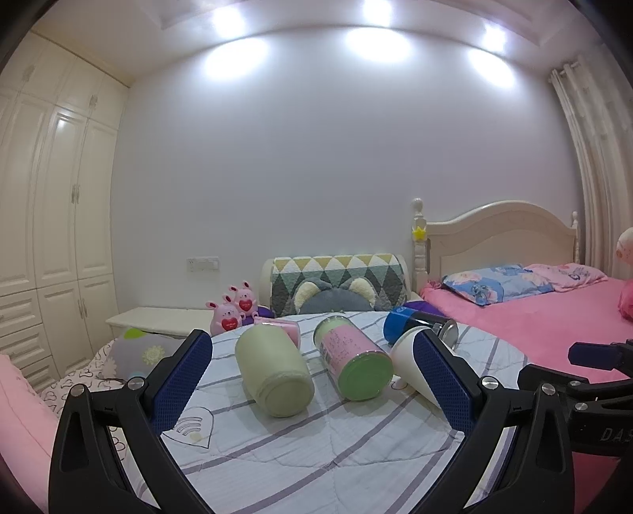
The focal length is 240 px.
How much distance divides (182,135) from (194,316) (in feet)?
3.960

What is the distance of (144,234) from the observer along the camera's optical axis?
143.4 cm

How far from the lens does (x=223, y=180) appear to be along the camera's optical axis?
1349 millimetres

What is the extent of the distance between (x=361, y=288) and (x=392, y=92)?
1.227 metres

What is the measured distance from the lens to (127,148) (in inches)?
54.71

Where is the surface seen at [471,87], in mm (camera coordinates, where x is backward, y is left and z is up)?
(-1151, -1170, 1263)

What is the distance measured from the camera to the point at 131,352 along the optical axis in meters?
0.855

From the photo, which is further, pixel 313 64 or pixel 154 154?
pixel 154 154

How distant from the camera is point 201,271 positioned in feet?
4.662

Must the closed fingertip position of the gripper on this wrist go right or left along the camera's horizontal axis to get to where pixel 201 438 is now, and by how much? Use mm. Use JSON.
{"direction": "left", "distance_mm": 102}

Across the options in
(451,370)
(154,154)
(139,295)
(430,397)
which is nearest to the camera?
(451,370)

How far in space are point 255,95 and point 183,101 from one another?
0.585m

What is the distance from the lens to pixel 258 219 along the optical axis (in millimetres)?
1354

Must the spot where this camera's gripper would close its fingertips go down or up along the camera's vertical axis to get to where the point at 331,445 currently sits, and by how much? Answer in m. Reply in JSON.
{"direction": "down", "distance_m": 0.129}

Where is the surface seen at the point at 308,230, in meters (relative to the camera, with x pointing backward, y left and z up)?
(-1.336, 0.015, 0.162)

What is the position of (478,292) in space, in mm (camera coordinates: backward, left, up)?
(-909, -754, -147)

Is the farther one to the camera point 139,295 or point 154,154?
point 139,295

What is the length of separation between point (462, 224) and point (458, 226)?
0.032 meters

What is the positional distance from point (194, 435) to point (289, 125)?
147.6cm

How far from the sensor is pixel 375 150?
4.130 ft

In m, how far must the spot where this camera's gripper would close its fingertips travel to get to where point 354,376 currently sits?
0.139

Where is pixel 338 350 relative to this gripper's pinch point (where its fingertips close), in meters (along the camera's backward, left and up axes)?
(-0.132, -0.030, -0.068)

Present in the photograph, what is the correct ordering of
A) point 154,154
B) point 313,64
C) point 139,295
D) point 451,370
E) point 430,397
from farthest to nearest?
point 139,295
point 154,154
point 313,64
point 430,397
point 451,370

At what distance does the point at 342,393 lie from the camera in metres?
0.231

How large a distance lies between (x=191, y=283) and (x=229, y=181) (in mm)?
691

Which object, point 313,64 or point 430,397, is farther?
point 313,64

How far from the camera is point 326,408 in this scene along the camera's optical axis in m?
0.227
